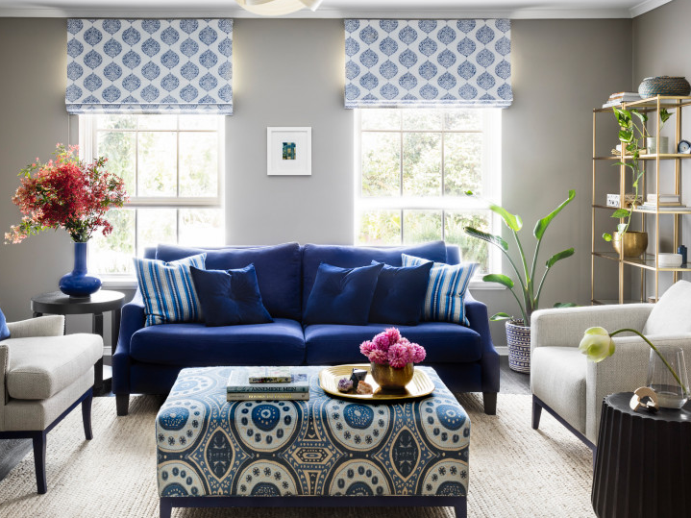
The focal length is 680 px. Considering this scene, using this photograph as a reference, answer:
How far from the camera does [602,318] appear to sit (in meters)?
3.47

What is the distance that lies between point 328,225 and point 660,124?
2269 mm

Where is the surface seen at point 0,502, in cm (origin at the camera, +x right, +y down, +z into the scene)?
(-132, 93, 257)

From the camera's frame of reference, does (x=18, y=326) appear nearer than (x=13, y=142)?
Yes

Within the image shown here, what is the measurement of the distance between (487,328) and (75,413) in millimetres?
2311

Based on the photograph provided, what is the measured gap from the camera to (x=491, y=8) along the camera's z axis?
16.1 feet

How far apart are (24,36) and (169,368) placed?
2.82m

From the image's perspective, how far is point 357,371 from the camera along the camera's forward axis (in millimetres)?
2782

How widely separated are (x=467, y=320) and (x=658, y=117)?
1.78 m

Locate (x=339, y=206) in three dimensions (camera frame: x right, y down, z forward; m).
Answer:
(-0.04, -0.39, 4.98)

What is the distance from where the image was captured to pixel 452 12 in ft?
16.2

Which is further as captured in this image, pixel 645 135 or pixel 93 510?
pixel 645 135

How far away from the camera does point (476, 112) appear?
16.8 feet

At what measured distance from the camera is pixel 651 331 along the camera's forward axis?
331 cm

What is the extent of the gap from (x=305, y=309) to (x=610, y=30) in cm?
309

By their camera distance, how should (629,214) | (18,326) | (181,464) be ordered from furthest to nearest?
(629,214), (18,326), (181,464)

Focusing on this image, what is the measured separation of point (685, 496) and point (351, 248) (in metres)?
2.50

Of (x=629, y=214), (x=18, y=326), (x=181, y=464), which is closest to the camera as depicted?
(x=181, y=464)

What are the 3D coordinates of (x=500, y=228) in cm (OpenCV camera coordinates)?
(115, -23, 515)

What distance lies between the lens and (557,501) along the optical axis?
8.79ft

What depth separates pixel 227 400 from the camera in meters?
2.52

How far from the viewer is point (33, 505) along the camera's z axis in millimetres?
2560

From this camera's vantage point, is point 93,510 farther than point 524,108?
No
